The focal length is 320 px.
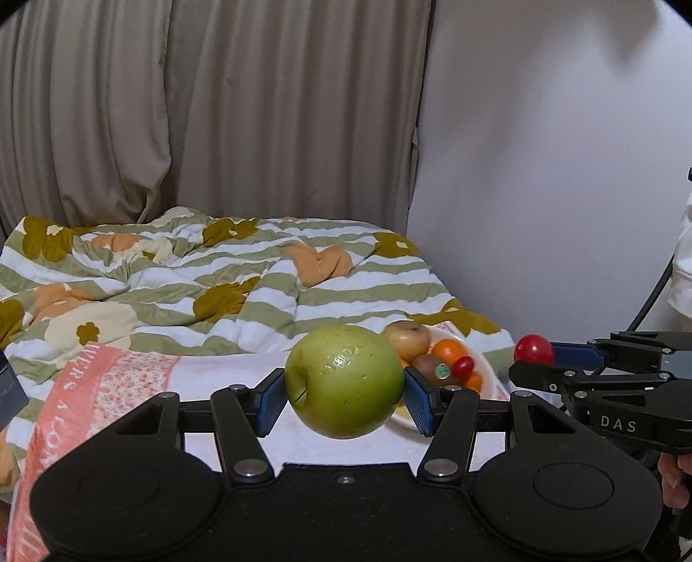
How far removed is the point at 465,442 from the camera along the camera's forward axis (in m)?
0.071

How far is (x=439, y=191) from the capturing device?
124.1cm

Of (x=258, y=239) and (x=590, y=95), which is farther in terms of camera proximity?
(x=258, y=239)

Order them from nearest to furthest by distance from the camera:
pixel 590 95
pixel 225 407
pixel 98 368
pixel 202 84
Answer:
pixel 225 407 < pixel 98 368 < pixel 590 95 < pixel 202 84

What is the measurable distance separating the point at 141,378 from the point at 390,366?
0.396m

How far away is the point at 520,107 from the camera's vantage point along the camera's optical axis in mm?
764

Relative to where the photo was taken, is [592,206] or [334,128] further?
[334,128]

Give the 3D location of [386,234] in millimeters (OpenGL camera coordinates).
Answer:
(159, 277, -1305)

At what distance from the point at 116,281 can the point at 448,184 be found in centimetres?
123.3

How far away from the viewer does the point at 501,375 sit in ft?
2.191

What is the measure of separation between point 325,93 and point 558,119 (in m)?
0.944

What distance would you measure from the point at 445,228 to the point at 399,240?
0.640 ft

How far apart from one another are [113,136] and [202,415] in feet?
4.522

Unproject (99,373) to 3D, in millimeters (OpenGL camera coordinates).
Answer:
(-362, -104, -363)

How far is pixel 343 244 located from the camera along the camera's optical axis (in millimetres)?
1159

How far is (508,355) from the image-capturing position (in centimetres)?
67.4

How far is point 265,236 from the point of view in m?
1.162

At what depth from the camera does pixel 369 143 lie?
1.385m

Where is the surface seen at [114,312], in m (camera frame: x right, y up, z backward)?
(-0.598, -0.026, -0.676)

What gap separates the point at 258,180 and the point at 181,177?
35.6 centimetres

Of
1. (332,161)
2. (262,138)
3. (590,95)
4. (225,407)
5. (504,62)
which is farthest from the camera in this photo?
(332,161)

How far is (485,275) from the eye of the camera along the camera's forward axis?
41.55 inches

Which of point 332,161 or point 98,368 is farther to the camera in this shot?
point 332,161
